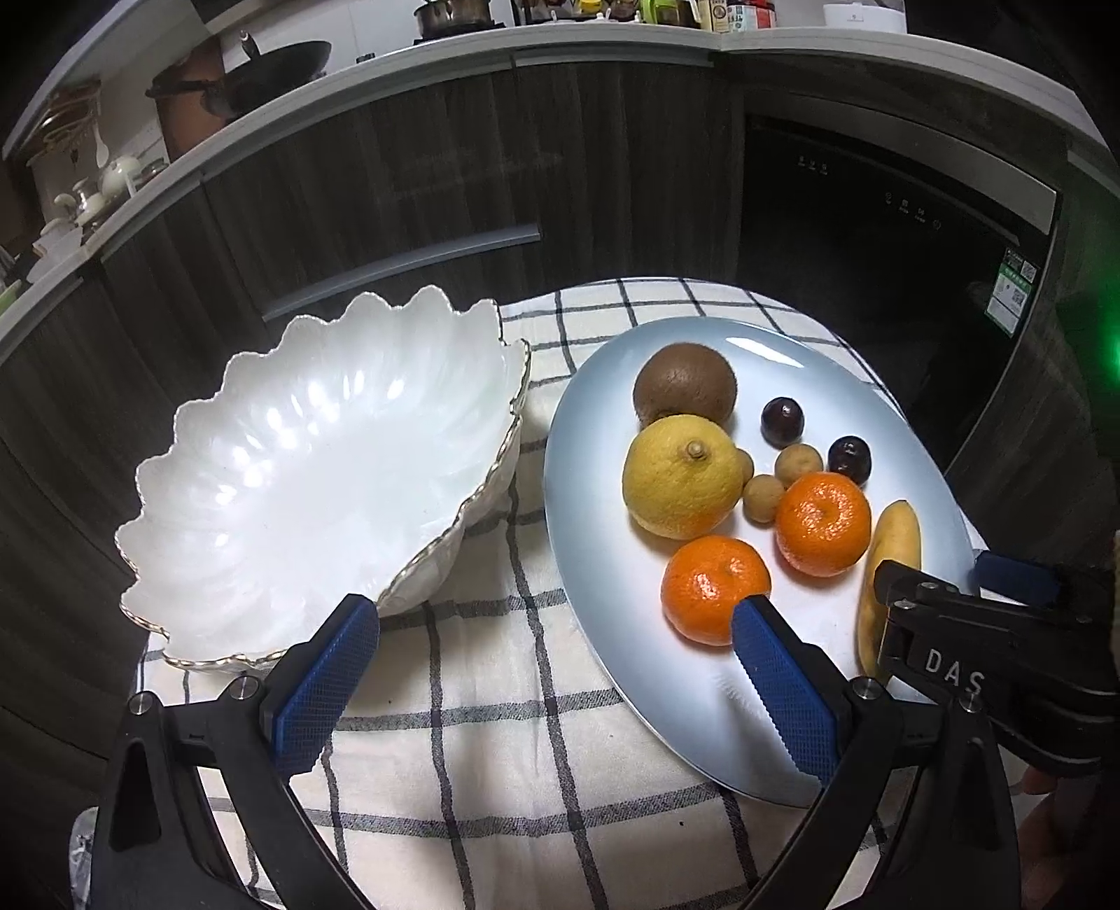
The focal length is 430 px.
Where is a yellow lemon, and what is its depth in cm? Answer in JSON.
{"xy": [682, 472], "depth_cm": 16.4}
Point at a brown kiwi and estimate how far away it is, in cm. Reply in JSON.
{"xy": [686, 377], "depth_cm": 21.4}
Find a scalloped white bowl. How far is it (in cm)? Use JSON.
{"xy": [340, 463], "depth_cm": 27.3}
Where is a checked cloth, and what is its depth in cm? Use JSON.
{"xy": [484, 772], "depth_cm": 14.8}
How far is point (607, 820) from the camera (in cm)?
12.9
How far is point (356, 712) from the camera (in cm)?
16.8
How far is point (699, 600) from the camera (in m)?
0.153
